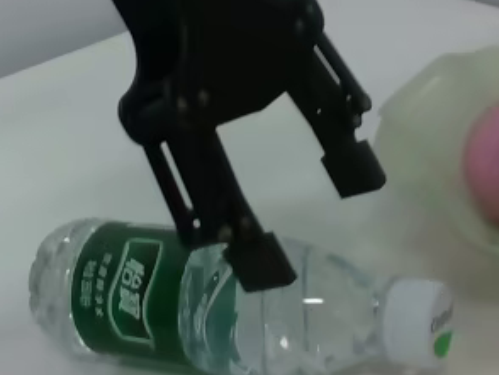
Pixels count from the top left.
Prompt: I'd like the distance from the camera to the white cap. I need it in cm.
Response: Relative to the camera, the white cap sits at a depth of 36.5 centimeters.

Prompt: need width of the white cap
I need it in cm.
Response: From the image, the width of the white cap is estimated at 2.5 centimeters.

Prompt: In three-dimensional space, how far apart are the bottle seen at (117, 289) and the white cap seen at (420, 331)? I need it in cm.
Response: The 3D distance between the bottle seen at (117, 289) and the white cap seen at (420, 331) comes to 12.1 centimeters.

